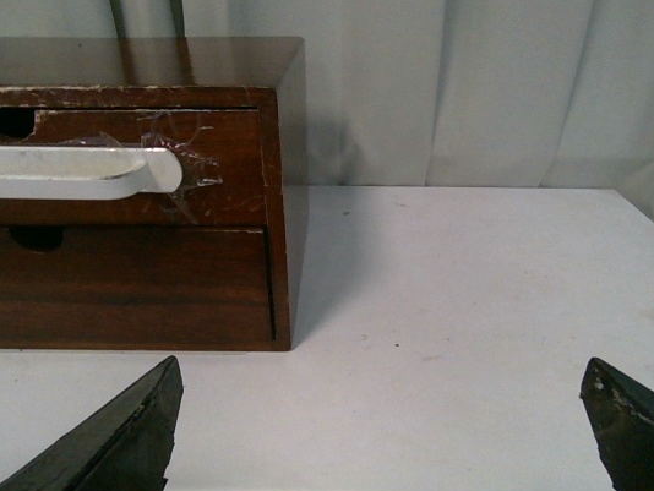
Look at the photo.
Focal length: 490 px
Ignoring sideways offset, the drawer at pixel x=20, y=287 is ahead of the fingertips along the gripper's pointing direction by 8.9 inches.
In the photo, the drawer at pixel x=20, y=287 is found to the left of the gripper.
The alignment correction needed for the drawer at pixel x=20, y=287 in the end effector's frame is 9.5 inches left and 5.1 inches down.
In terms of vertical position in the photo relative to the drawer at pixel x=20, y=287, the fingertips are further down.
